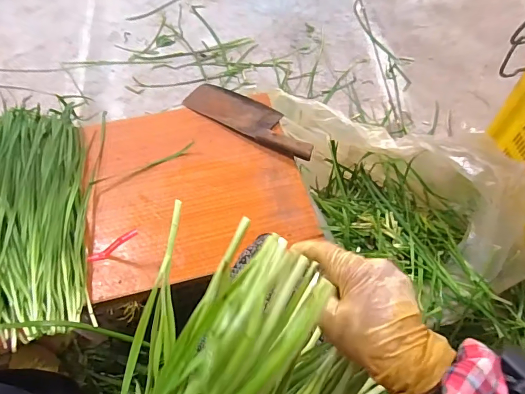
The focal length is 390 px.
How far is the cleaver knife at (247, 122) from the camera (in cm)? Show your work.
Edge pixels: (193, 90), (312, 149)
Actual size across the line of sight ≈ 25.4 cm
Size in the image = √((312 − 193)² + (149 − 90)²) = 133 px
Distance from the camera = focal length × actual size / size in the image = 390 × 25.4 / 133 = 74.5 cm
